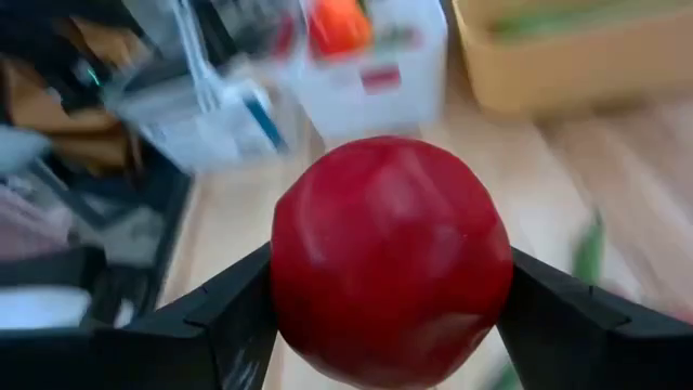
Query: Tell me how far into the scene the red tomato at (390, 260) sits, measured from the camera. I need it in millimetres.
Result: Roughly 72 mm from the viewpoint.
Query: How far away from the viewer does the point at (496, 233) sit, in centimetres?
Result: The depth is 8.0 cm.
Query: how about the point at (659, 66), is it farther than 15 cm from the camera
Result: yes
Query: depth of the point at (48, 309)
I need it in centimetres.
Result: Maybe 54.5 cm.
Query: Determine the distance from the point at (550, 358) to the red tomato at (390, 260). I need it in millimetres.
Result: My estimate is 41 mm.
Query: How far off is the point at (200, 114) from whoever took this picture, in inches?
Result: It's about 11.6 in away.
